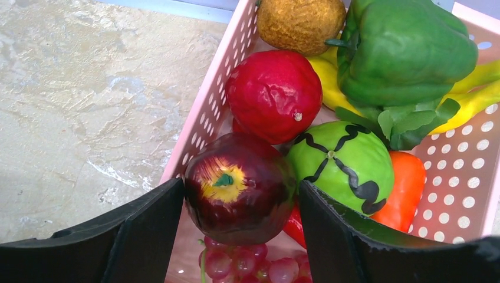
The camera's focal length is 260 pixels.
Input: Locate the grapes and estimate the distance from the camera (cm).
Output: <247, 265>, 18.1cm
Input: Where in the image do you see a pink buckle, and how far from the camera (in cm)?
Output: No pink buckle visible.
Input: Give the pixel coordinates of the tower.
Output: No tower in this image.
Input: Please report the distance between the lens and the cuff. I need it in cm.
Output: Can't see any cuff.
